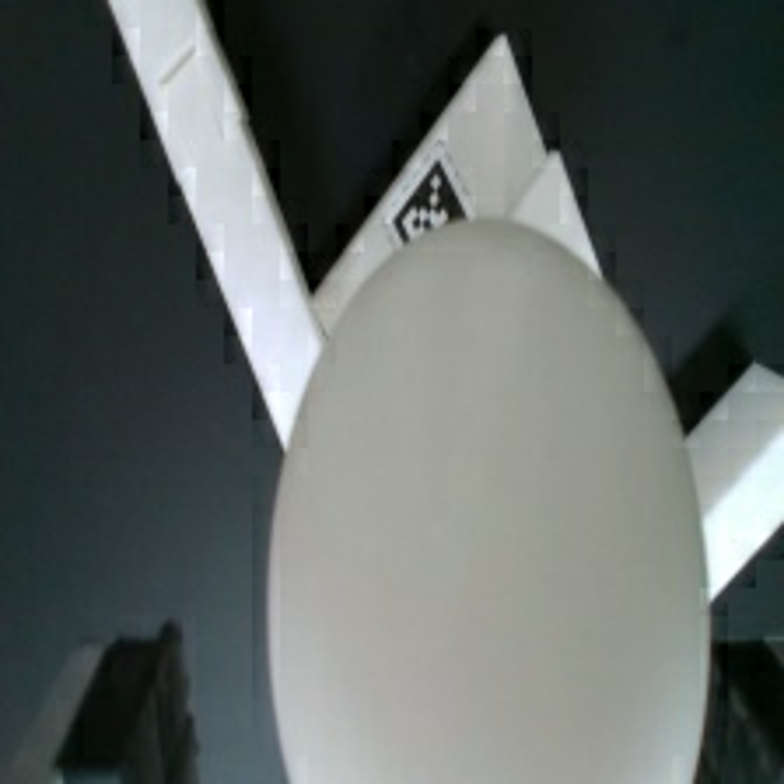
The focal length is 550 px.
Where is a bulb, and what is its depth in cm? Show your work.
Position in the image: (456, 526)
Edge pixels: (278, 502), (698, 502)
Size in the image = 698 - 278 = 420 px
Actual size ≈ 5.9 cm
Distance from the camera = focal length * actual size / size in the image = 550 * 5.9 / 420 = 7.7 cm
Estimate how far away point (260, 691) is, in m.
0.220
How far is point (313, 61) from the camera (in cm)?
19.0
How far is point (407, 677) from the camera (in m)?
0.073
